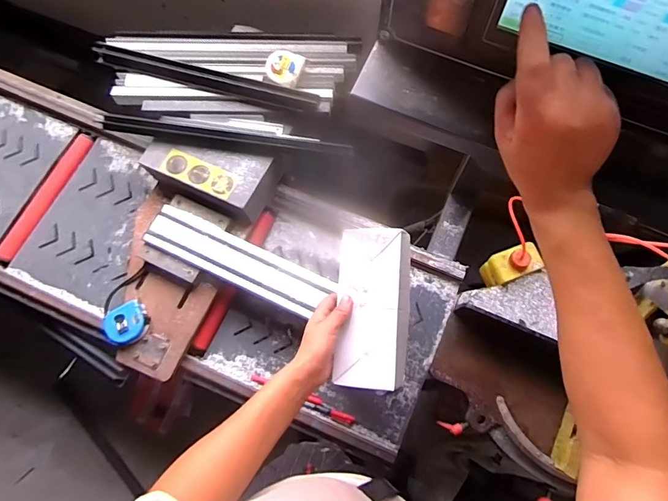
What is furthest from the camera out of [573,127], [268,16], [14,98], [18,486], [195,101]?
[18,486]

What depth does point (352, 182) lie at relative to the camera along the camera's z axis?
3.638 ft

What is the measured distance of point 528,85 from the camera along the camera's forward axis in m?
0.288

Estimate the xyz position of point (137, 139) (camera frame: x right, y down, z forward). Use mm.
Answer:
(-409, -233, 921)

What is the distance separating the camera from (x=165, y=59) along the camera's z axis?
865 millimetres

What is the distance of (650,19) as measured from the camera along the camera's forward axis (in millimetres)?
284

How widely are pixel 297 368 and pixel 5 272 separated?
0.708 meters

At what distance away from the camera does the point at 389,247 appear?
0.576 m

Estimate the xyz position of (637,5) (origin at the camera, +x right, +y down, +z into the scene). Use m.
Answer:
(0.218, -0.176, 0.280)

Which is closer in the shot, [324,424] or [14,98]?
[324,424]

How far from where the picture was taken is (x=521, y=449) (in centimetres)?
72.3

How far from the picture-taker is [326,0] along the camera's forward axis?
1162 mm

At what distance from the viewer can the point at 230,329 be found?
833 mm

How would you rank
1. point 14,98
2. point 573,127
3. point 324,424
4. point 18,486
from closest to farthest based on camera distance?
point 573,127, point 324,424, point 14,98, point 18,486

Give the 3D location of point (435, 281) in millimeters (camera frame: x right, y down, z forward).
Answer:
(204, 63, 816)

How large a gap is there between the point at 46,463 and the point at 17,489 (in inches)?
4.28

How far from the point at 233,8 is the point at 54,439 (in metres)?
1.457

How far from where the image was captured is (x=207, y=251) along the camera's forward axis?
2.521 ft

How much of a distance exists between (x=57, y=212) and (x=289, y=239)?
48.4 cm

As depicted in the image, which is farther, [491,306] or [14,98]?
[14,98]

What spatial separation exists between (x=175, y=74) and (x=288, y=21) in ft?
1.627

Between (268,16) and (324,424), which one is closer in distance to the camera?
(324,424)

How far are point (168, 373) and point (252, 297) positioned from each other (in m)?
0.196
